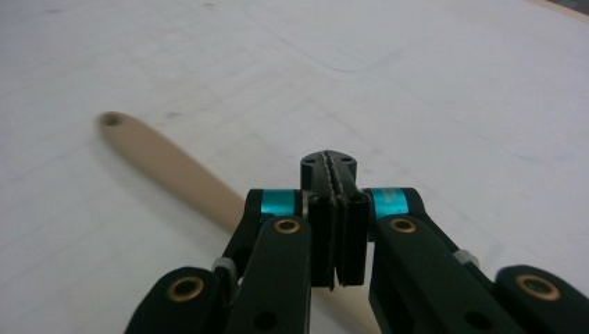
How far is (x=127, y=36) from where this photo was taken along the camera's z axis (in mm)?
249

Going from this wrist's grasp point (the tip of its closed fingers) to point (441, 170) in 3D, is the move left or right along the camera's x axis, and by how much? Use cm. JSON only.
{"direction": "right", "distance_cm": 7.6}

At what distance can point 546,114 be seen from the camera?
0.661 ft

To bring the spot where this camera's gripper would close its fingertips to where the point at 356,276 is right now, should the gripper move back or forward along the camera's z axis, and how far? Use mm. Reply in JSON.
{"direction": "back", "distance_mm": 36}

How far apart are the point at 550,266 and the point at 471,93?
0.121 meters

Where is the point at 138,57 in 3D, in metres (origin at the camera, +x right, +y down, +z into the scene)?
(-0.121, -0.084, 0.232)

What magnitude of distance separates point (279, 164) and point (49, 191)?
0.125 metres

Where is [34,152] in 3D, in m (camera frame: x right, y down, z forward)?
(-0.153, -0.008, 0.177)

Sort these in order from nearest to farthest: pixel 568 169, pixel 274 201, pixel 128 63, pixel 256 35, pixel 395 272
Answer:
pixel 395 272 → pixel 274 201 → pixel 568 169 → pixel 128 63 → pixel 256 35

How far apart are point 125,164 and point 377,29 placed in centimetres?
22.3

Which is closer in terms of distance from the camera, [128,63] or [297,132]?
[297,132]

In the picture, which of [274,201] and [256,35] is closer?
[274,201]

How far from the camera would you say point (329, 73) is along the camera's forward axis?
8.82 inches

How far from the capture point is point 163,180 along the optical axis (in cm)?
16.5

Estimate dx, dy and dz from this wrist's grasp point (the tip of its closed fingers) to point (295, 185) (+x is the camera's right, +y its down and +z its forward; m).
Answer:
(-0.008, 0.004, 0.053)

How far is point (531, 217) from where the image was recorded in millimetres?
156

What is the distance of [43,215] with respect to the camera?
0.153 metres

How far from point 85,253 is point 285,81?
157 mm

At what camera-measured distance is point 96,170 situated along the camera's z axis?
0.170m

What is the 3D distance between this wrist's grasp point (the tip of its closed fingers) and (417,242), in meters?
0.053

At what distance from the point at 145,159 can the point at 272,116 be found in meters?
0.081

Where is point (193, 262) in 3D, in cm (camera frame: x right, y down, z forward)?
(-4.6, 4.4, 13.7)

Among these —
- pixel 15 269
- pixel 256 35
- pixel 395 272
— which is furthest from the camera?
pixel 256 35

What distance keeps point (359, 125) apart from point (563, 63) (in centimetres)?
18.4

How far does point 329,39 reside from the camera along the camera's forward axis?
251 millimetres

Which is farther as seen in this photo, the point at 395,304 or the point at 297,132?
the point at 297,132

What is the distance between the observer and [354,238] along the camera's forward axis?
0.249 feet
